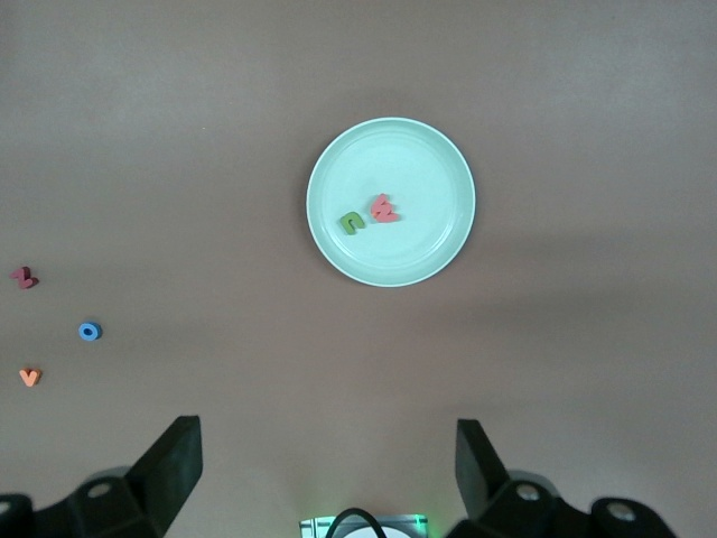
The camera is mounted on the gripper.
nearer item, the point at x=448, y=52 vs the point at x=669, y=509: The point at x=448, y=52
